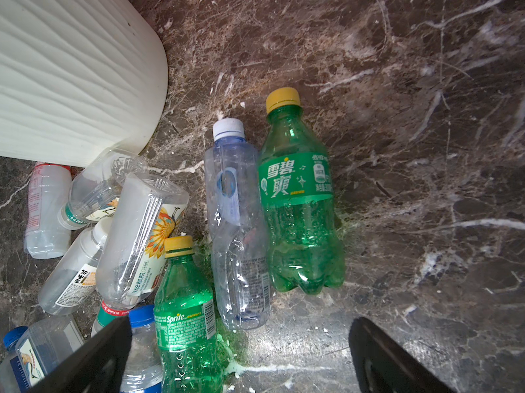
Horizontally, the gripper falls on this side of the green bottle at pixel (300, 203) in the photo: left
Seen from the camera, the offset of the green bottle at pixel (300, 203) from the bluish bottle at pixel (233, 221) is 50 mm to the right, 15 mm up and 32 mm back.
